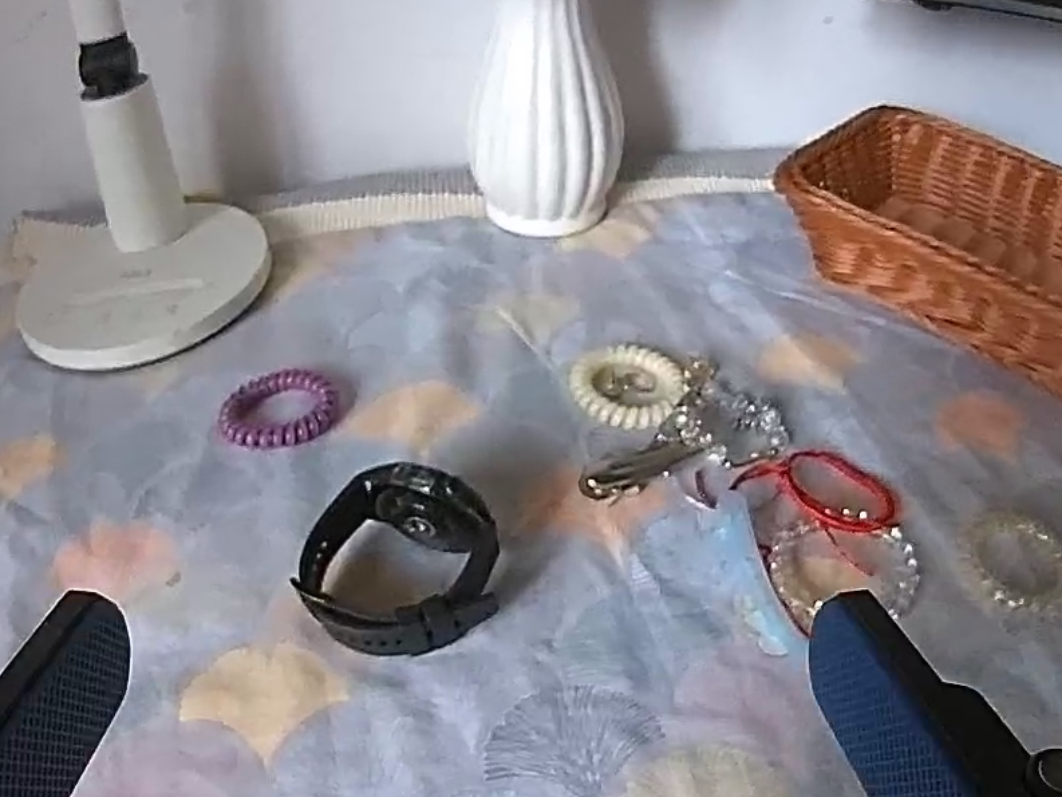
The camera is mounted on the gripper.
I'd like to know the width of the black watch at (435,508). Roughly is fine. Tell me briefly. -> Probably around 7 cm.
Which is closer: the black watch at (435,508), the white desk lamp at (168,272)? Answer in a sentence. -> I'd say the black watch.
